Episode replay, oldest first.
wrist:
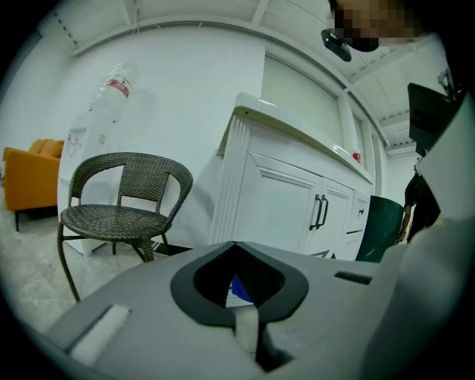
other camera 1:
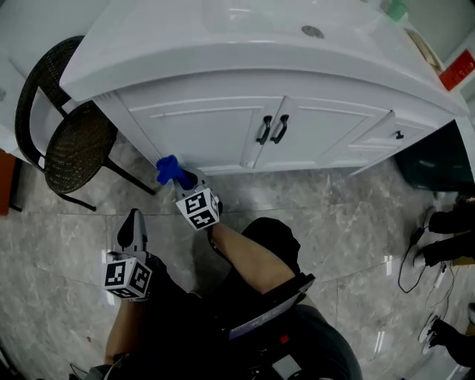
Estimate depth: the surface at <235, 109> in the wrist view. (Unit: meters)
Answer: 0.250 m.
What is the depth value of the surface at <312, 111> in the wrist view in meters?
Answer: 1.139 m.
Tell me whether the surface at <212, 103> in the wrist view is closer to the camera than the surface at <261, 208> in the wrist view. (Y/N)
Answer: N.
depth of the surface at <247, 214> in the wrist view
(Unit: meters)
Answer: 0.282 m.
